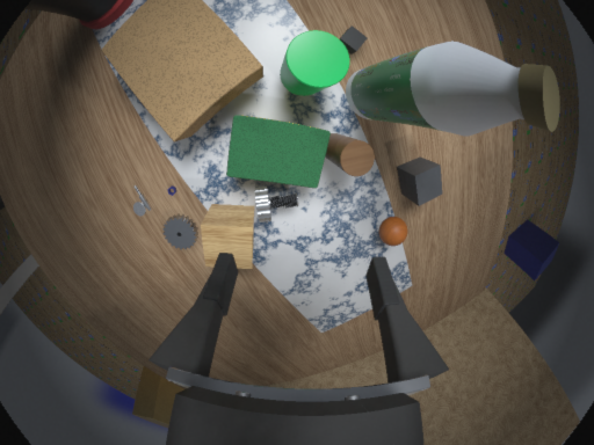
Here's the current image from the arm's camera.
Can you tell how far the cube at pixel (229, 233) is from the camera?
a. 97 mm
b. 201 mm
b.

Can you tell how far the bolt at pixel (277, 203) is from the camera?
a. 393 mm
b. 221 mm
b.

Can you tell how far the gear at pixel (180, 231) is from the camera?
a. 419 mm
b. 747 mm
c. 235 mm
c.

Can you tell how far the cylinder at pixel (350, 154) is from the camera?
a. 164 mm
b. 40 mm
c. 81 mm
a.

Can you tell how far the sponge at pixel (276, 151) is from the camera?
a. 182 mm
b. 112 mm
a.

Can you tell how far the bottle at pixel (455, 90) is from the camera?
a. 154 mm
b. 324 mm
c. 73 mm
c.

